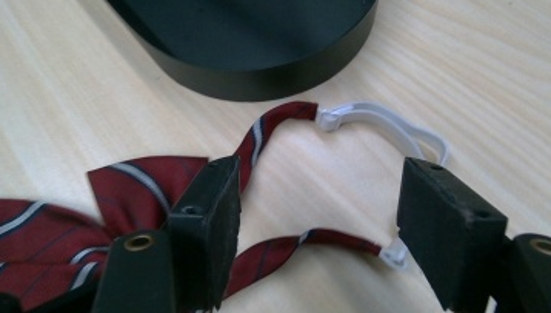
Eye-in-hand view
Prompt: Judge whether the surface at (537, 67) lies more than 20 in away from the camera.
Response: Nope.

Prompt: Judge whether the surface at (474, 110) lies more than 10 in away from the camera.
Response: Nope.

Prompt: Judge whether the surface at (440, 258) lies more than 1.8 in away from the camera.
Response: Yep.

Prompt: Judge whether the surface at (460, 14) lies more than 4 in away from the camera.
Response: Yep.

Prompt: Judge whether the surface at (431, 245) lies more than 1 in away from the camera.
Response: Yep.

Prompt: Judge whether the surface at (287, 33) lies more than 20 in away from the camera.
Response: Nope.

